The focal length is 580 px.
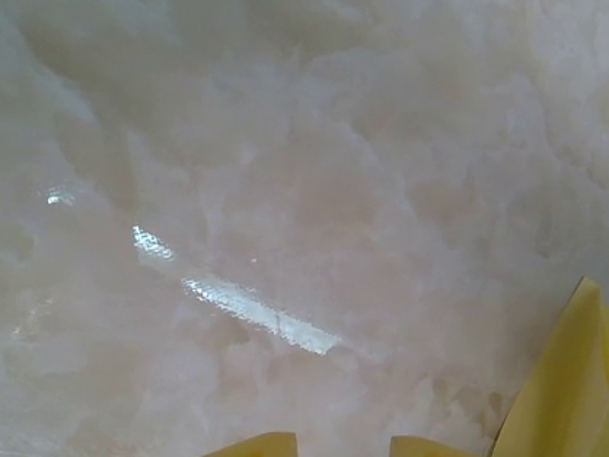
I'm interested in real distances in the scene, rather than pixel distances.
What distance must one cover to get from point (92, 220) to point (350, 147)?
0.09 m

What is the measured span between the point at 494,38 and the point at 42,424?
201 millimetres

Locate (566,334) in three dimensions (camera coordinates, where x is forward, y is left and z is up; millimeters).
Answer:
(264, -125, -50)

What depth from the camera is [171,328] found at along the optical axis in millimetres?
175

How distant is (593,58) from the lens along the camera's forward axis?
245 mm

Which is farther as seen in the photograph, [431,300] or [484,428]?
[484,428]

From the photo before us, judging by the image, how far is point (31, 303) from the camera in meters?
0.16

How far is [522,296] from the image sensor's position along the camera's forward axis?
0.25 m

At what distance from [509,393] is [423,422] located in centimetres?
5.0

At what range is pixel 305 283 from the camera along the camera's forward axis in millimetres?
194

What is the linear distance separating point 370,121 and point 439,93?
3.2cm

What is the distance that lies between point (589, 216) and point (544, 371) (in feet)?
0.25

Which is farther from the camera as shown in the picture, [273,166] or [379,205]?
[379,205]

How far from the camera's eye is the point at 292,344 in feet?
0.64

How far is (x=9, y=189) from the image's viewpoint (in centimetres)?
15.0

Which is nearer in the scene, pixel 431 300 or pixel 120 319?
pixel 120 319

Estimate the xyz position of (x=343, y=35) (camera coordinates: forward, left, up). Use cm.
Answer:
(18.7, -1.3, 6.2)

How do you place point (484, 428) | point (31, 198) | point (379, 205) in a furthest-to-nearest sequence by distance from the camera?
point (484, 428)
point (379, 205)
point (31, 198)

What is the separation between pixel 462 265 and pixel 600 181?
0.297ft

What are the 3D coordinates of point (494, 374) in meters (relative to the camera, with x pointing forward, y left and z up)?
(0.246, -0.084, -0.065)

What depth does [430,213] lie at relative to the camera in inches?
8.47

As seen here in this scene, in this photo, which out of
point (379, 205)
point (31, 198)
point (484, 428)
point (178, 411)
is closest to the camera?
point (31, 198)

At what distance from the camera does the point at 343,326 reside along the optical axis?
0.20 meters
